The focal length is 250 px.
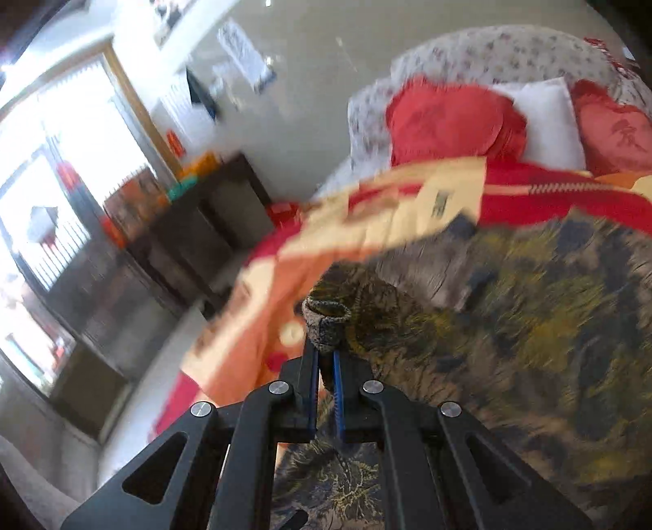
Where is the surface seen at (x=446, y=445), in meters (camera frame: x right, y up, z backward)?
(0.032, -0.045, -0.049)

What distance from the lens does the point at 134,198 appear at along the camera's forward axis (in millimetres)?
1417

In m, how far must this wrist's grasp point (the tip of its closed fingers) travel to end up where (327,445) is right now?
0.076

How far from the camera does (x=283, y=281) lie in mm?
372

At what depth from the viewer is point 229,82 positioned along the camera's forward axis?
1.119 m

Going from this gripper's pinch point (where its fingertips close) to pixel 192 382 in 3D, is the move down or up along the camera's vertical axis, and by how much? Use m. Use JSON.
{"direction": "down", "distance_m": 0.144}

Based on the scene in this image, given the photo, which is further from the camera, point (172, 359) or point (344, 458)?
point (172, 359)

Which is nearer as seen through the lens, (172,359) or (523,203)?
(523,203)

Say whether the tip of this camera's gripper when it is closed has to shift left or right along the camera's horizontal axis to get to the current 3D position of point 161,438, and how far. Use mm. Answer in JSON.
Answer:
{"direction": "left", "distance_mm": 46}

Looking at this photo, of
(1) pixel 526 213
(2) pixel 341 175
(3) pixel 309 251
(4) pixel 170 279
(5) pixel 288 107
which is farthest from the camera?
(4) pixel 170 279

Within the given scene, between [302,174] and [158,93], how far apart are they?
1.578 metres

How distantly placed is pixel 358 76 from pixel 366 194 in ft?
2.863

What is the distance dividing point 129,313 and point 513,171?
2.578m

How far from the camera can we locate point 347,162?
3.079 ft

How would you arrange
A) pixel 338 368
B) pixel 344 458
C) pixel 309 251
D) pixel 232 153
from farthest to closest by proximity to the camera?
pixel 232 153 > pixel 309 251 > pixel 344 458 > pixel 338 368

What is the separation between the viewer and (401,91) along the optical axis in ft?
2.002

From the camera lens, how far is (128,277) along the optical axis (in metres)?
1.736

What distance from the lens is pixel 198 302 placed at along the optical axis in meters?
2.052

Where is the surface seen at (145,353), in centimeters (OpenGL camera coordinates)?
(-169.1, -74.5, -182.3)

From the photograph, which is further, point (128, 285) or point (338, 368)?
point (128, 285)

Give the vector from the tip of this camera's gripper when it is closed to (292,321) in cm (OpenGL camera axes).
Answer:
(-4.4, -2.4, -18.4)

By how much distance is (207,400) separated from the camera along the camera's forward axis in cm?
28.6

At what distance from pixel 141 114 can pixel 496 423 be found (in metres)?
2.799

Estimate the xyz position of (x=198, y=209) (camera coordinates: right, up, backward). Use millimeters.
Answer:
(-1157, 581, -2011)

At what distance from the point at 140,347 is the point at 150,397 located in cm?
56.7

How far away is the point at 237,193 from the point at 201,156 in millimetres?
499

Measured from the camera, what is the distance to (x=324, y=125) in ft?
3.783
